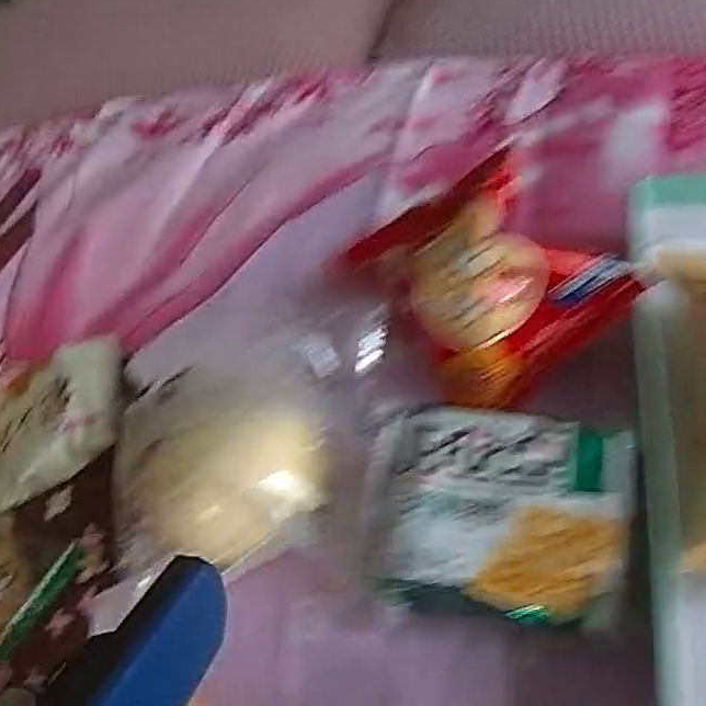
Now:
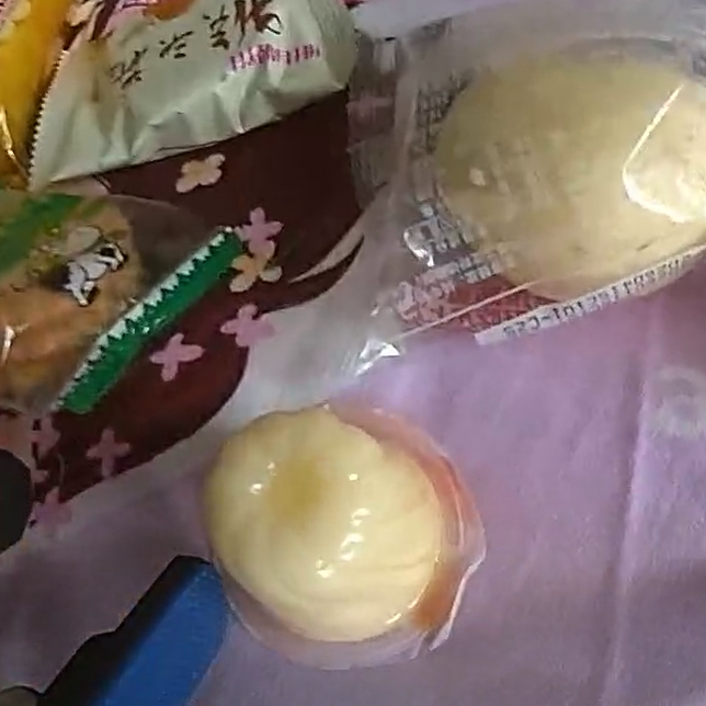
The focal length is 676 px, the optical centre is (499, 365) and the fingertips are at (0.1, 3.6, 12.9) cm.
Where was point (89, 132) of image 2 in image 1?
out of view
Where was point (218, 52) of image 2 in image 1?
[47, 424]
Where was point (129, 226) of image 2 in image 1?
[15, 554]
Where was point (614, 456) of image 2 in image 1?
[272, 658]
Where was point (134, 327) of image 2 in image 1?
[27, 613]
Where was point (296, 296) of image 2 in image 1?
[114, 580]
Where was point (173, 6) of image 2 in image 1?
[24, 378]
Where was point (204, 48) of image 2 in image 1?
[39, 422]
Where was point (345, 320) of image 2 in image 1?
[134, 593]
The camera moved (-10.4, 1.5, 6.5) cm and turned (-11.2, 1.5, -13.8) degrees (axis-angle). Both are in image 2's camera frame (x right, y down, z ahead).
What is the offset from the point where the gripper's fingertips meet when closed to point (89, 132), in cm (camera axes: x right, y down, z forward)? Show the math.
Match in image 1: out of view, so can't triangulate
Depth ~ 13.8 cm
Right of the camera ~ -10.2 cm
Down from the camera ~ -5.8 cm
From the fingertips = (right, down, depth) - fingertips = (-10.2, -5.8, 13.8) - (0.1, 3.6, 12.9) = (-10.3, -9.4, 0.9) cm
If I closed now, would that point be between the fingertips? no
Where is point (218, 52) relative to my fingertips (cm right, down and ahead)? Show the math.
Match in image 1: (47, 424)
Lens distortion: too large to triangulate
Depth ~ 13.8 cm
Right of the camera ~ -6.7 cm
Down from the camera ~ -7.4 cm
From the fingertips = (right, down, depth) - fingertips = (-6.7, -7.4, 13.8) - (0.1, 3.6, 12.9) = (-6.8, -11.0, 0.9) cm
If I closed now, would that point be between the fingertips? no
